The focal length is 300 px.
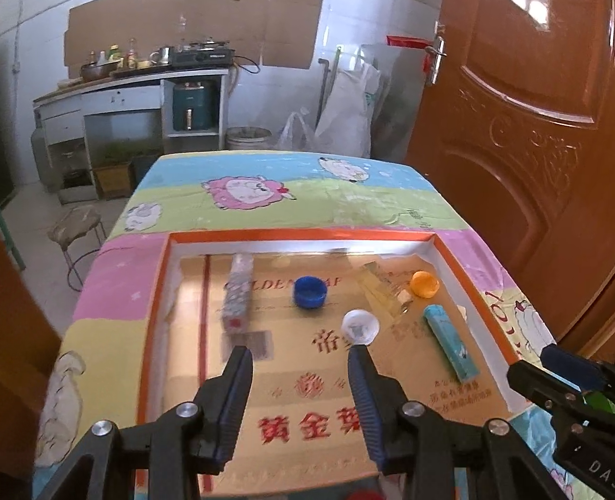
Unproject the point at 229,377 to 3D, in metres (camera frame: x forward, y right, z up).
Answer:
(0.090, -0.026, -0.043)

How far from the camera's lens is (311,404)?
186 mm

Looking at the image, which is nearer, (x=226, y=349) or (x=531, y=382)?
(x=531, y=382)

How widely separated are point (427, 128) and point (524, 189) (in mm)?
457

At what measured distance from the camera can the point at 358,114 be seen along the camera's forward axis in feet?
4.242

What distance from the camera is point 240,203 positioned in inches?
15.22

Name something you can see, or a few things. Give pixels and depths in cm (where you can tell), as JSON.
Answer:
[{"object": "wooden door", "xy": [559, 134]}, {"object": "white cap", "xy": [359, 326], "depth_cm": 23.2}, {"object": "patterned box", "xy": [237, 290], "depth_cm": 23.4}, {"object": "orange-rimmed shallow box", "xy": [305, 232], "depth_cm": 29.9}, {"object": "teal lighter", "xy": [450, 343], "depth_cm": 22.9}, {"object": "orange cap", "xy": [424, 283], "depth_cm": 28.9}]

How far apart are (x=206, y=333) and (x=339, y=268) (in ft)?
0.488

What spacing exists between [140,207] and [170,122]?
1.362 metres

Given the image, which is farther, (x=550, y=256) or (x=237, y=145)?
(x=237, y=145)

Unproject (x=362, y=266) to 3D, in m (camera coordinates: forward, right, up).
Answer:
(0.286, 0.054, -0.016)

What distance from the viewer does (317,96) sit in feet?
5.962

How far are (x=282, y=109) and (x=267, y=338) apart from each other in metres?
1.902

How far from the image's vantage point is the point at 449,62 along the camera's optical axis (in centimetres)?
73.0

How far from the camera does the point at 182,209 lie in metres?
0.362

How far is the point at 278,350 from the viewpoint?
0.713ft

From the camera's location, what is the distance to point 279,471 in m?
0.145

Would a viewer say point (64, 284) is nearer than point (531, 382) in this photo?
No
